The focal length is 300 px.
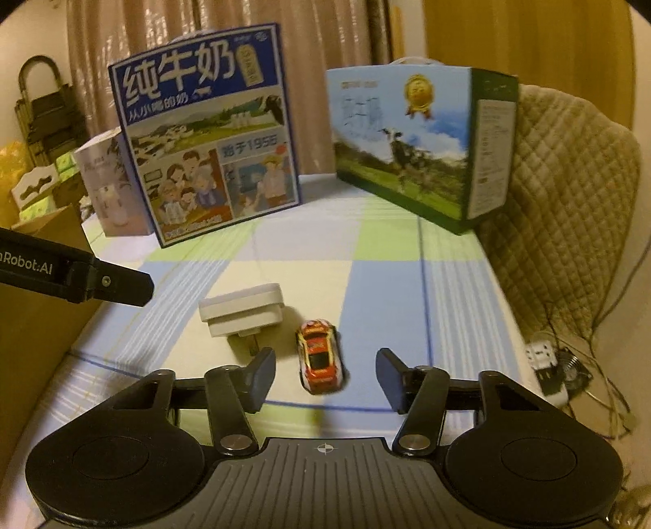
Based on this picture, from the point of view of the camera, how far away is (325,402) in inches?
7.92

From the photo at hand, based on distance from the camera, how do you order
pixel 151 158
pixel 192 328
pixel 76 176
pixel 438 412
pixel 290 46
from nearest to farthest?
pixel 438 412
pixel 192 328
pixel 151 158
pixel 76 176
pixel 290 46

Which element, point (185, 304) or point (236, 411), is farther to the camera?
point (185, 304)

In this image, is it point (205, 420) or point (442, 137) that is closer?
point (205, 420)

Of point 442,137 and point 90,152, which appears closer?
point 442,137

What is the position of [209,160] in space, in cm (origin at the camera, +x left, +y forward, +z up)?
(15.5, 36.2, 16.1)

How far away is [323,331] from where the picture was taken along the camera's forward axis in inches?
9.09

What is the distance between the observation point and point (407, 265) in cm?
31.3

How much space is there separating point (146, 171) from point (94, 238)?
27.9 cm

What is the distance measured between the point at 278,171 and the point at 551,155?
0.469 metres

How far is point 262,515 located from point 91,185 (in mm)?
575

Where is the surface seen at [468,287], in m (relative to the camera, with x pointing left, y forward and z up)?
(-0.139, 0.276, -0.006)

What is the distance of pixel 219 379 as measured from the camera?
0.086 metres

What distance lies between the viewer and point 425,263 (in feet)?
1.027

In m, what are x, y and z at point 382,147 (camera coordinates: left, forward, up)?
(-0.079, 0.394, 0.188)

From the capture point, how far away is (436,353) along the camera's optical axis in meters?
0.222

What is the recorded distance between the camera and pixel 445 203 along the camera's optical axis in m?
0.344

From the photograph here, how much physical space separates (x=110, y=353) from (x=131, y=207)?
0.274 metres

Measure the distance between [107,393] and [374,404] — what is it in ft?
0.765

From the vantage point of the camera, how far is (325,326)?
9.31 inches

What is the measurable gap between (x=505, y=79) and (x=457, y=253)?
0.227 m

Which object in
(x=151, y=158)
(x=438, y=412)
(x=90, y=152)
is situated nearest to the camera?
(x=438, y=412)

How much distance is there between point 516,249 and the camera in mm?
491
